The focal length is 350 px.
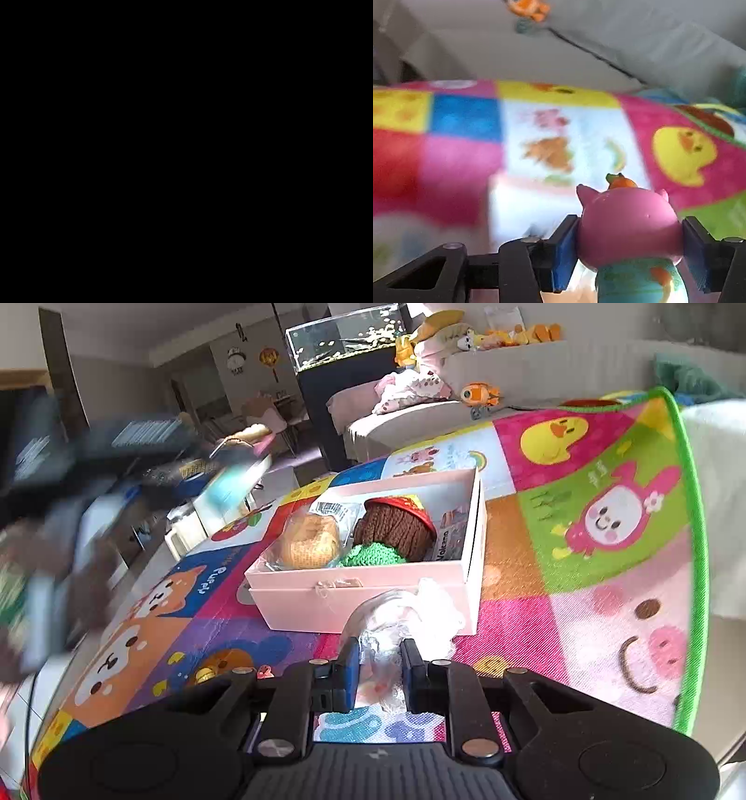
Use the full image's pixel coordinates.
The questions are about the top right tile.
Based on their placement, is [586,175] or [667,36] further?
[667,36]

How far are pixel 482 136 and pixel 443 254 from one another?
0.337 meters

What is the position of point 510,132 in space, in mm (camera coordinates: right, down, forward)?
(-63, -23, 443)

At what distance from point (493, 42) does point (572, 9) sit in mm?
462

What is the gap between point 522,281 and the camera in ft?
0.263

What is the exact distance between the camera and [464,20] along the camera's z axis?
1.177 m

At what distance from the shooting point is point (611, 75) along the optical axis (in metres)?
1.157

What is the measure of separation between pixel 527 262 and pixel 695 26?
1193 millimetres

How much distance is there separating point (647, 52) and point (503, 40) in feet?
1.655

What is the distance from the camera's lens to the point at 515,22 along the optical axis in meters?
1.337

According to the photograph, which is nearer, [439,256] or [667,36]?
[439,256]

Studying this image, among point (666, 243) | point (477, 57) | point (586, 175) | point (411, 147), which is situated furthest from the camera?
point (477, 57)

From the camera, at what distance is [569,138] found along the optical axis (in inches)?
18.61

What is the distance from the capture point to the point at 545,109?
1.644ft

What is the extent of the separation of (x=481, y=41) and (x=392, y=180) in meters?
0.829

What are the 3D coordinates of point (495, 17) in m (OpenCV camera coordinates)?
(-0.268, -0.514, 1.306)

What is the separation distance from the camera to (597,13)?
4.338 ft

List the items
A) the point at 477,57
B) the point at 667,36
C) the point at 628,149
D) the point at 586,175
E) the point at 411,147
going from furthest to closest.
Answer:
the point at 667,36 > the point at 477,57 > the point at 628,149 > the point at 586,175 > the point at 411,147

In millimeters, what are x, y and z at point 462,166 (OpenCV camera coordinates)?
(-108, 17, 381)

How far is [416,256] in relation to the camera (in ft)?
0.920

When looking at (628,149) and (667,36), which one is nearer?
(628,149)

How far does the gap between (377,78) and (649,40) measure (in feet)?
3.147

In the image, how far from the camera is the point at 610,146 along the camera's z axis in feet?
1.609
